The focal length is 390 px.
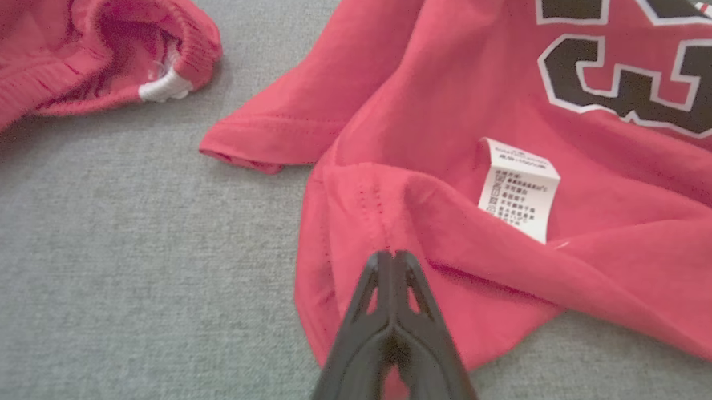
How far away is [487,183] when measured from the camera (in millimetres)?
140

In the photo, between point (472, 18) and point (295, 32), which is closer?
point (472, 18)

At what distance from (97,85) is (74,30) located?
29 millimetres

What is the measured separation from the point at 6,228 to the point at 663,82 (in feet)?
0.858

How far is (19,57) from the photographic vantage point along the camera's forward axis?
167 mm

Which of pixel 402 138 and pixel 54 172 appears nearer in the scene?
pixel 402 138

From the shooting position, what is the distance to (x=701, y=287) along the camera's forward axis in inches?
4.86

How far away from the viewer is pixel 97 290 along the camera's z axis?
0.135 m

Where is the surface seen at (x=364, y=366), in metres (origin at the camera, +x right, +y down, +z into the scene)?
(0.002, 0.030, 0.068)

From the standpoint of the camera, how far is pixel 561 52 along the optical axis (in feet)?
0.549

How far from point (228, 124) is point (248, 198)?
29mm

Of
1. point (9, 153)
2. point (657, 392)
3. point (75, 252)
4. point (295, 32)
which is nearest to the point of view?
point (657, 392)

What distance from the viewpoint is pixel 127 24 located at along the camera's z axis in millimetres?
193

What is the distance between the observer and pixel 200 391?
0.382 ft

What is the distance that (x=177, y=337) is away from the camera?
0.126m

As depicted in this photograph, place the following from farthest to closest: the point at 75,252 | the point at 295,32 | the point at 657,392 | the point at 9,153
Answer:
the point at 295,32
the point at 9,153
the point at 75,252
the point at 657,392

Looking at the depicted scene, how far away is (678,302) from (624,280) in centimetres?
2.1

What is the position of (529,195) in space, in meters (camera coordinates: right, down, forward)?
(0.063, -0.002, 0.137)

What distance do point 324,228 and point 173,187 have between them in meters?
0.067

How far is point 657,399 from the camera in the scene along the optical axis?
0.371 feet

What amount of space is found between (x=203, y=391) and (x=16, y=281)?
0.078m

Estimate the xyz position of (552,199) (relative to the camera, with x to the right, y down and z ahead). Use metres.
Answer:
(0.071, 0.000, 0.136)

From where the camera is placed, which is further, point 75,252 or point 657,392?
point 75,252
